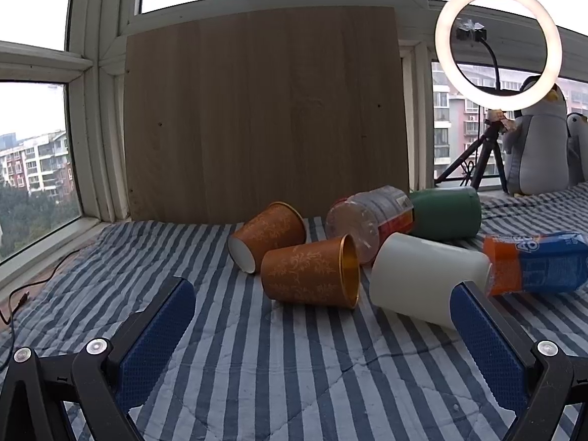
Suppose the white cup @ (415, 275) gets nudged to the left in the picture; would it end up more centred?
Yes
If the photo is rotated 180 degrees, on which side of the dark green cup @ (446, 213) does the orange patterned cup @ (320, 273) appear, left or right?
Right
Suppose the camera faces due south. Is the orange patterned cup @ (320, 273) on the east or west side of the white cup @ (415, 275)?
East
